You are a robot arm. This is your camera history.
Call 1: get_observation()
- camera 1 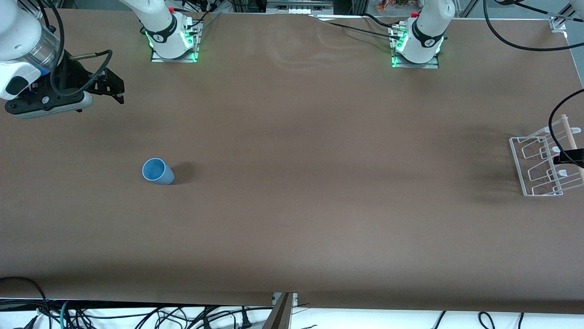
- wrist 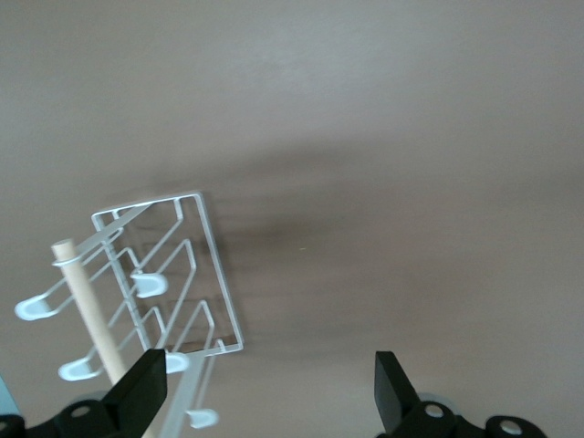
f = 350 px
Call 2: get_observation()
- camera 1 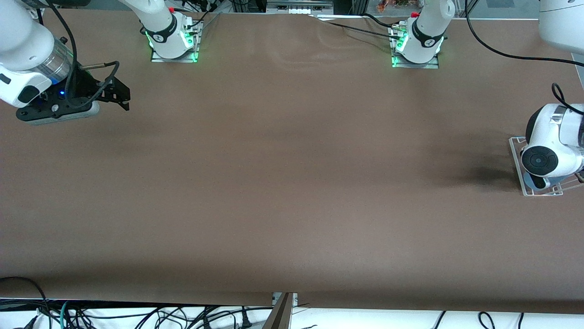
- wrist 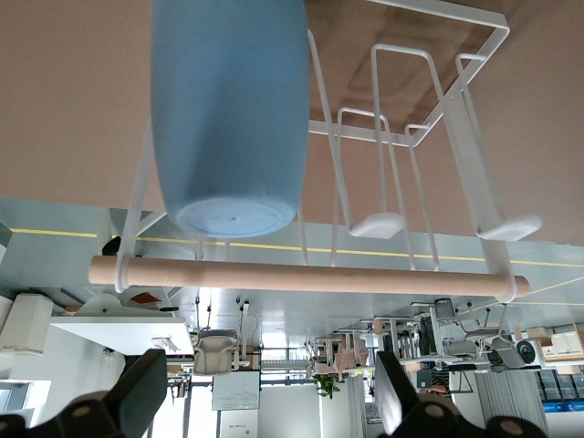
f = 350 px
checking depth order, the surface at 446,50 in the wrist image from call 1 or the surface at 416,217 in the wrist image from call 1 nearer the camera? surface at 446,50 in the wrist image from call 1
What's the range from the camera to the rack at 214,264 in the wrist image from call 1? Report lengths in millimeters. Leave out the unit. 459
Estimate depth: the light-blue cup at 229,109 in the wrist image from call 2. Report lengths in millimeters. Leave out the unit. 139
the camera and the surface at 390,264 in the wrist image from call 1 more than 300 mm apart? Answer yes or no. yes
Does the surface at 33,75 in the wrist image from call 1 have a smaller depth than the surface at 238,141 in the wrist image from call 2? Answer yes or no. no
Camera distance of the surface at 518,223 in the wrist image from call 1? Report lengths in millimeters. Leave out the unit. 454
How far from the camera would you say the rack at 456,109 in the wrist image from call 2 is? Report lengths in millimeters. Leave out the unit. 284
